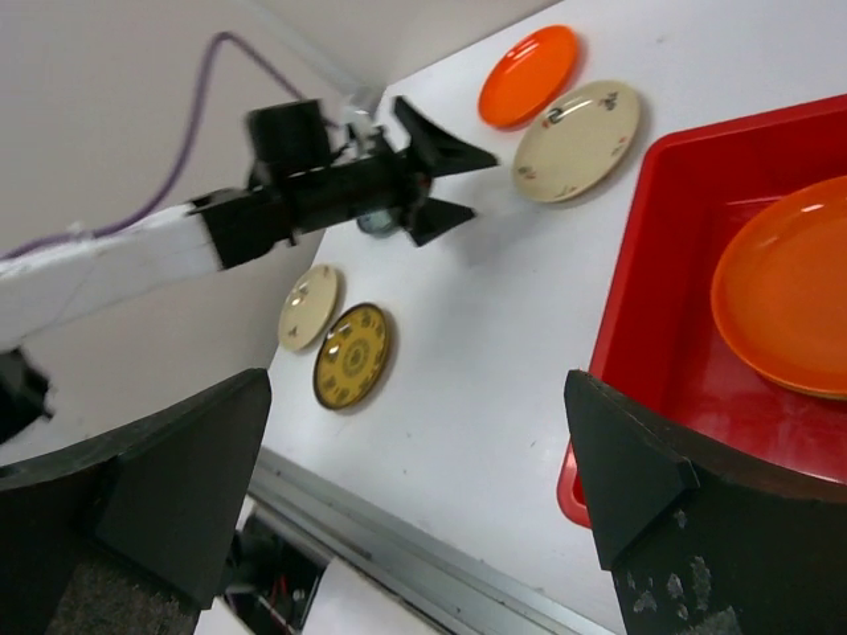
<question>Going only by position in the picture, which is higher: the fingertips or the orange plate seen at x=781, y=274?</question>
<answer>The orange plate seen at x=781, y=274.</answer>
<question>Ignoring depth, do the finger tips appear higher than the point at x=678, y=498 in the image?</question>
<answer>Yes.</answer>
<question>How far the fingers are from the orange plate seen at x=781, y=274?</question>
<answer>0.316 meters.</answer>
